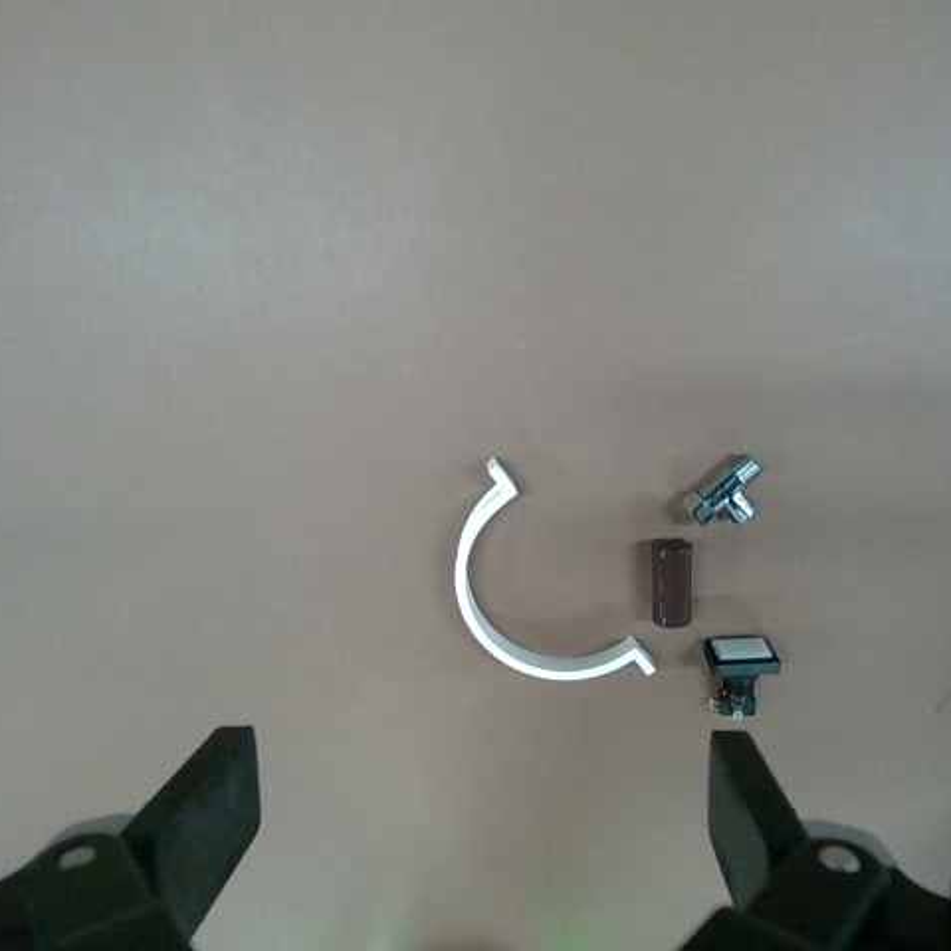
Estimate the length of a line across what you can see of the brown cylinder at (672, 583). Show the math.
Actual size ~ 6.4 cm
Edge pixels: (672, 539), (672, 627)
Size in pixels = 627 - 539 = 88 px
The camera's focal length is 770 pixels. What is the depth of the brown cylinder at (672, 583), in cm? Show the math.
Distance from the camera = focal length * actual size / size in pixels = 770 * 6.4 / 88 = 56.0 cm
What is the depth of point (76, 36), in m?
0.48
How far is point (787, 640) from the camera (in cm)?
59.6
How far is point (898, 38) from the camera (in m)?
0.50
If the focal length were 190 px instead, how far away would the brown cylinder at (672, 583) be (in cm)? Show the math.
Distance from the camera = focal length * actual size / size in pixels = 190 * 6.4 / 88 = 13.8 cm
